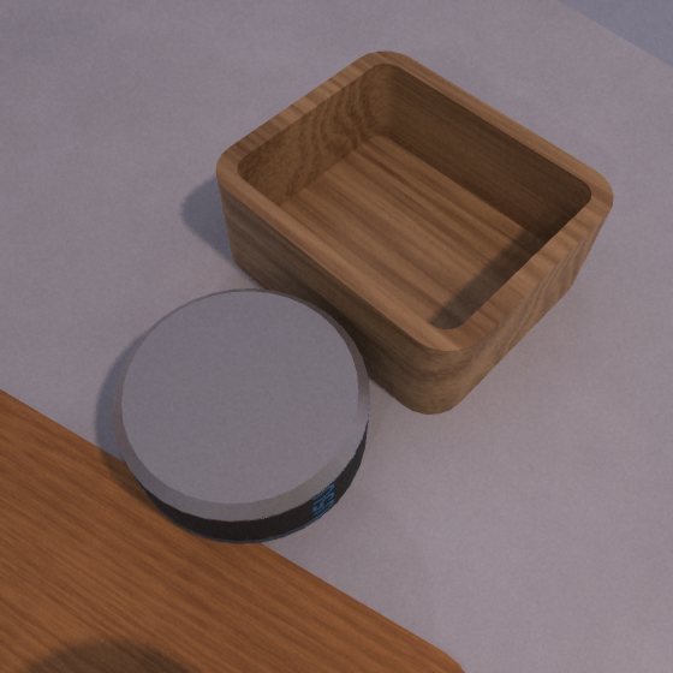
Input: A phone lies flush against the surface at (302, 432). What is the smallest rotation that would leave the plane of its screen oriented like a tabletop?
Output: 0 degrees
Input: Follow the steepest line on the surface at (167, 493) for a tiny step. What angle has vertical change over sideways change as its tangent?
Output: 44 degrees
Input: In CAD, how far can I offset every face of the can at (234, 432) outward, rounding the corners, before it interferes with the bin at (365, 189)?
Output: 0.5 cm
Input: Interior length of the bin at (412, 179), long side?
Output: 10.6 cm
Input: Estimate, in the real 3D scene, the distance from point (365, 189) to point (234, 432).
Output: 13.9 cm
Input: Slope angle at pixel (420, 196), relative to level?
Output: 0 degrees
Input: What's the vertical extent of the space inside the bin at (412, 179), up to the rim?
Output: 4.1 cm
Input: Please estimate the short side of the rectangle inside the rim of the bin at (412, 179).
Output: 8.8 cm
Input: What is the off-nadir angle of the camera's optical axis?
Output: 31 degrees
